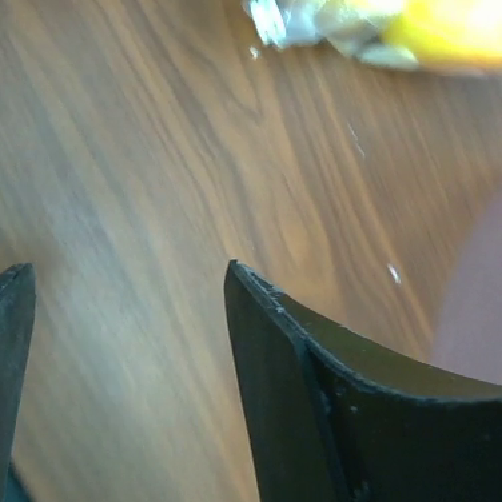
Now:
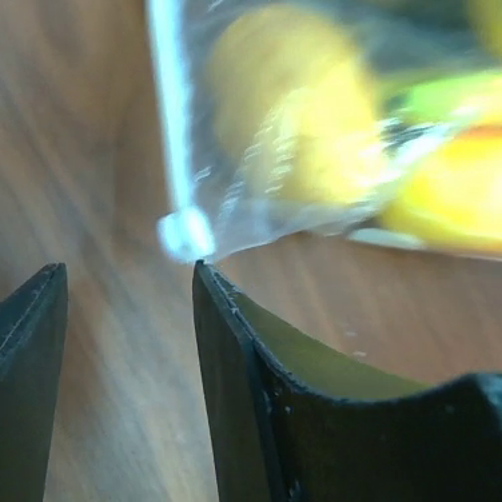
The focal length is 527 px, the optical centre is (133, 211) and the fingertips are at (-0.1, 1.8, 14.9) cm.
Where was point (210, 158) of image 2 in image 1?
out of view
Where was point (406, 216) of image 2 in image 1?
[409, 30]
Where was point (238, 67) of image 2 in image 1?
out of view
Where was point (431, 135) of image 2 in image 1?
out of view
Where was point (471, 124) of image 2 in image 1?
out of view
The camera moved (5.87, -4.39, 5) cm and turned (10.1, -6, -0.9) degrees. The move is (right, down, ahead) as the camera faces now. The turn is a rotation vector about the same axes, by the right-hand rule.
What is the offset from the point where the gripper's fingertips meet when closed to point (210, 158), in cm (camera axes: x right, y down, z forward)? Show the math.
In image 1: out of view, so can't triangulate
Depth ≈ 18.9 cm
Right of the camera = (x − centre x) × depth ÷ focal length = (210 − 133) × 18.9 ÷ 527 = 2.8 cm
Down from the camera = (y − centre y) × depth ÷ focal length = (158 − 211) × 18.9 ÷ 527 = -1.9 cm
From the fingertips = (right, down, depth) − fingertips = (2.8, -1.9, 18.9) − (-0.1, 1.8, 14.9) = (2.9, -3.7, 4.0) cm
If I closed now, would that point be between the fingertips? no
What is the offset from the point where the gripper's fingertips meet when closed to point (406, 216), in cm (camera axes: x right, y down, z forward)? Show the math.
In image 1: (409, 30)
Lens distortion: small
With the camera's turn undone = (409, 30) rotated by (-10.1, 6, 0.9) degrees = (472, 126)
Disparity in y = 126 − 216 = -90 px
Pixels from centre = 126 − 211 = -85 px
Depth = (focal length × move down − pixels from centre × move ahead) ÷ disparity = (527 × (-4.39) − (-85) × 5) ÷ (-90) = (-2313.53 − (-425)) ÷ (-90) = -1888.53 ÷ (-90) = 21.0 cm
Right of the camera = (x − centre x) × depth ÷ focal length = (406 − 133) × 21.0 ÷ 527 = 10.9 cm
Down from the camera = (y − centre y) × depth ÷ focal length = (216 − 211) × 21.0 ÷ 527 = 0.2 cm
From the fingertips = (right, down, depth) − fingertips = (10.9, 0.2, 21.0) − (-0.1, 1.8, 14.9) = (11.0, -1.6, 6.1) cm
If I closed now, would that point be between the fingertips? no
